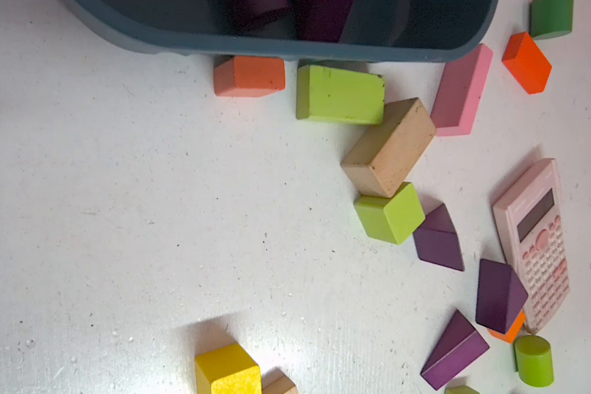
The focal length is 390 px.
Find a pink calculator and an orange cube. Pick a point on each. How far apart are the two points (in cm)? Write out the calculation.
Pink calculator: pixel (526, 210), depth ≈ 34.5 cm
Orange cube: pixel (251, 77), depth ≈ 19.6 cm
Gap across the image ≈ 24.4 cm
Depth gap = 34.5 - 19.6 = 14.9 cm
Straight-line distance = √(gap across the image² + depth gap²) = √(24.4² + 14.9²) = 28.6 cm
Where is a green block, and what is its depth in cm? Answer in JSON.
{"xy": [340, 96], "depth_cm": 24.0}
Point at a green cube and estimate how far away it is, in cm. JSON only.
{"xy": [554, 6], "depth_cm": 32.6}
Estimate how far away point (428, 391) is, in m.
0.336
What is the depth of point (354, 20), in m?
0.253
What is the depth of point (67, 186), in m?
0.189
